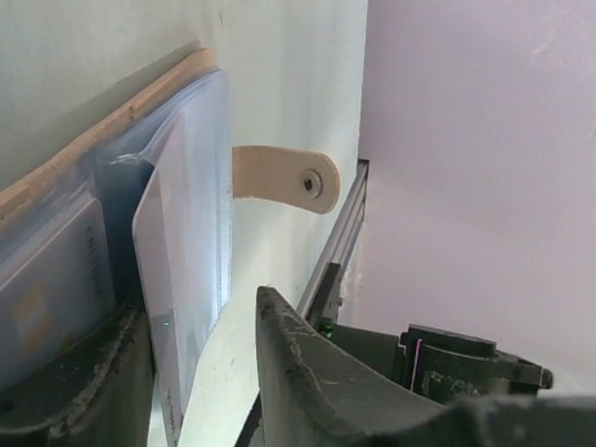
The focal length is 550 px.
Pixel (265, 36) — depth?
Roughly 24.8 centimeters
Pixel (186, 264) — depth?
Roughly 14.9 centimeters
Pixel (117, 142) — depth?
Roughly 12.7 centimeters
Pixel (307, 300) — depth?
Roughly 42.4 centimeters
Pixel (112, 418) — depth?
Roughly 7.8 centimeters
